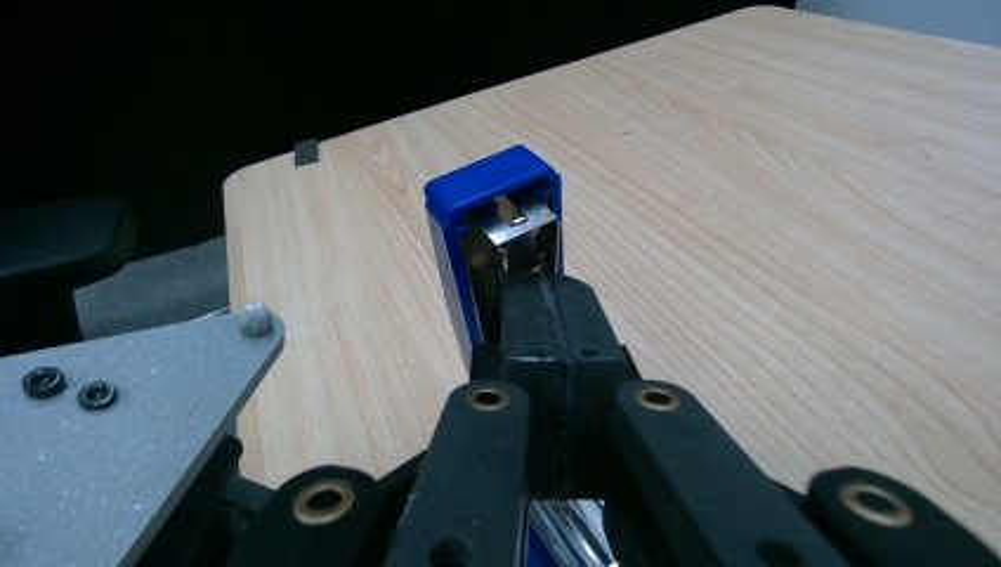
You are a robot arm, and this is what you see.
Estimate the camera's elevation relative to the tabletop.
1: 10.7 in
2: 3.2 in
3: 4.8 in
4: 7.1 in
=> 4
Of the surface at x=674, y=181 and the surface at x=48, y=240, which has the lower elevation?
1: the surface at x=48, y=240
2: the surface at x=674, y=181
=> 2
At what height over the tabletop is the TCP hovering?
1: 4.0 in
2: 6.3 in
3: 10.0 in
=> 1
